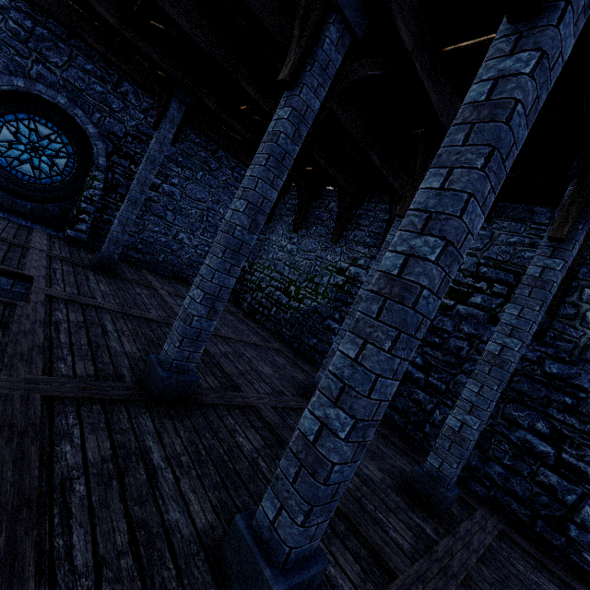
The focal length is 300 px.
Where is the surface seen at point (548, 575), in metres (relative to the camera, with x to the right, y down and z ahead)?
(3.42, 3.78, 3.98)

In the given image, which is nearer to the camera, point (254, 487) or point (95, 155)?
point (254, 487)

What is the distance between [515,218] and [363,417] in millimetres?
7295

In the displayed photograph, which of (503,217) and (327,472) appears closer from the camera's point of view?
(327,472)

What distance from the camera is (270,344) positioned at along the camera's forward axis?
8.98m

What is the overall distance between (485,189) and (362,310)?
3.45ft

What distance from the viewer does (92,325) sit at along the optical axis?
15.6 feet

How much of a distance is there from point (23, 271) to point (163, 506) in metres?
5.51

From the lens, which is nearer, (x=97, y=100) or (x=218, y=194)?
(x=97, y=100)

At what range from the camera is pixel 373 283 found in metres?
2.00

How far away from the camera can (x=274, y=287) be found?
39.4ft

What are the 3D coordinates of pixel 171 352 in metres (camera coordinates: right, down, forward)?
(-1.54, 0.71, 3.66)

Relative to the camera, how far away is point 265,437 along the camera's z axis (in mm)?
3982

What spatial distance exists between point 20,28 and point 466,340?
13.6 m

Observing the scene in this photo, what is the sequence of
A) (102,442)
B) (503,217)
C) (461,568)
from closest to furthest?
(102,442) → (461,568) → (503,217)

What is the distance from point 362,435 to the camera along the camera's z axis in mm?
1920

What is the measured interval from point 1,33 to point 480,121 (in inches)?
464

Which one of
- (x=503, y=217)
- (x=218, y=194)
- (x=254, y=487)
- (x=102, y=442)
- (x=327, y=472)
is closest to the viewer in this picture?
(x=327, y=472)

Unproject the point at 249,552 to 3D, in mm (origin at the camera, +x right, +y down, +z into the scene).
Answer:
(-299, 1690, 1935)

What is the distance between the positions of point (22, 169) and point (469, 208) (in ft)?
42.0

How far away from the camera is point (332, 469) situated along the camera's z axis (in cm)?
184

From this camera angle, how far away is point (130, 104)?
9570 mm

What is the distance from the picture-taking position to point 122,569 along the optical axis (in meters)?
1.82
